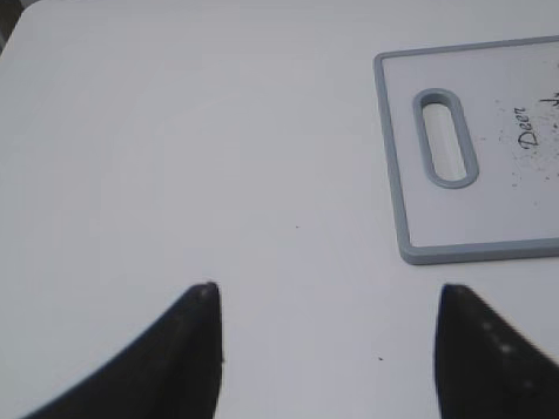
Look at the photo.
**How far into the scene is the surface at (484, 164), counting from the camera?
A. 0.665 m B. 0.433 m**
B

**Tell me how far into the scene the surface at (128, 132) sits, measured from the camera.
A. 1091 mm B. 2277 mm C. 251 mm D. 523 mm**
D

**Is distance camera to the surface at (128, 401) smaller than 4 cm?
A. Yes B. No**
B

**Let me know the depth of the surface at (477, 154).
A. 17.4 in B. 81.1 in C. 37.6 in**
A

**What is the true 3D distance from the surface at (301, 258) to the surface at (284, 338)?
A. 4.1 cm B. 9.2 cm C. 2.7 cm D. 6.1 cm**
D

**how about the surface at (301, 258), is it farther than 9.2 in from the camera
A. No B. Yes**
B

